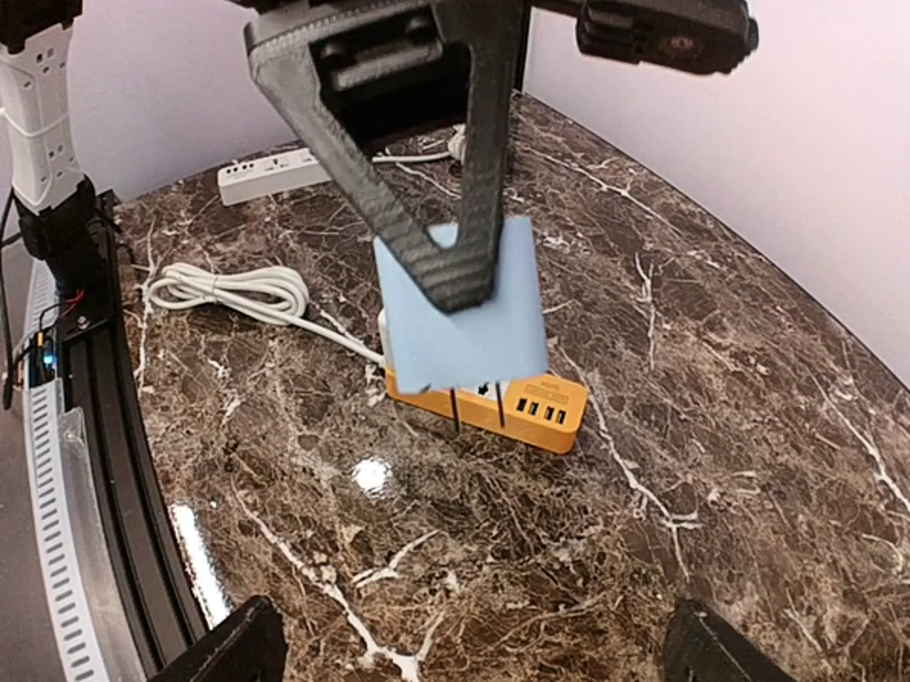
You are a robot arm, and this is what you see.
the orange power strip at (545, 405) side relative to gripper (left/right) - Right.
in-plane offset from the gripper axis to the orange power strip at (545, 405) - Right by 5.2 cm / down by 11.1 cm.
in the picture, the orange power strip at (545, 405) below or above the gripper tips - Above.
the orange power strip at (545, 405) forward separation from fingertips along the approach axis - 28.1 cm.
